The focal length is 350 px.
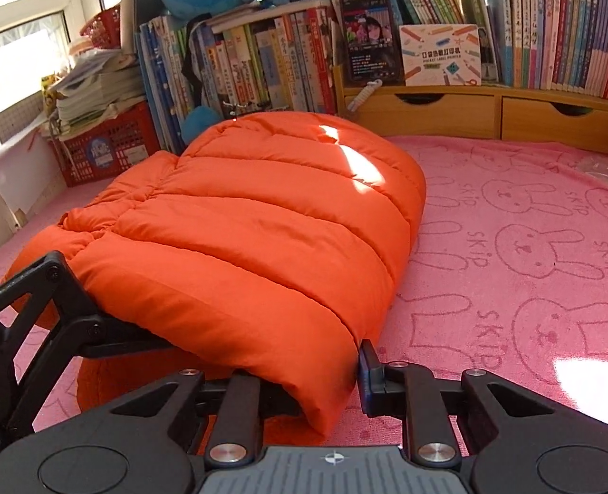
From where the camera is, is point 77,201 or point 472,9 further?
point 77,201

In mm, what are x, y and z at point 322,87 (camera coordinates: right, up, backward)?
(25, 248, -515)

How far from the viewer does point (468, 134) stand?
0.472 metres

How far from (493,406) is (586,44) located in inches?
23.06

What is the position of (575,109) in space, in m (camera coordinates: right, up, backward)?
(0.395, 0.213, -0.383)

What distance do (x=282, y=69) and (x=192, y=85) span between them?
0.523 feet

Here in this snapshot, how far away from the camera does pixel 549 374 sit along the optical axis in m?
0.177

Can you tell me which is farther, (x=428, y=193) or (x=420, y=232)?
(x=428, y=193)

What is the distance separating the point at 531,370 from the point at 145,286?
0.728 ft

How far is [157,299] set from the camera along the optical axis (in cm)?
10.6

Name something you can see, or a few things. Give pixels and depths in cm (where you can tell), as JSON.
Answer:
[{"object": "red basket", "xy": [107, 150], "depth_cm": 68.0}, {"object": "towel", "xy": [539, 269], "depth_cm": 25.1}, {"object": "jacket", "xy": [250, 232]}, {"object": "pencil-print card", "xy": [440, 55], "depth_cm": 42.3}, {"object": "phone", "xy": [368, 33], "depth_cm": 46.3}]

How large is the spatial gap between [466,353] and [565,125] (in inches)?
16.49

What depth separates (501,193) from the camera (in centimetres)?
35.3

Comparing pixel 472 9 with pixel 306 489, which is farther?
pixel 472 9

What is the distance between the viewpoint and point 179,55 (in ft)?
1.793

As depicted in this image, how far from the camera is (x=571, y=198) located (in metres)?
0.322

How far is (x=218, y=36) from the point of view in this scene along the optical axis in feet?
1.741

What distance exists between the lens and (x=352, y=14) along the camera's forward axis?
46.0cm
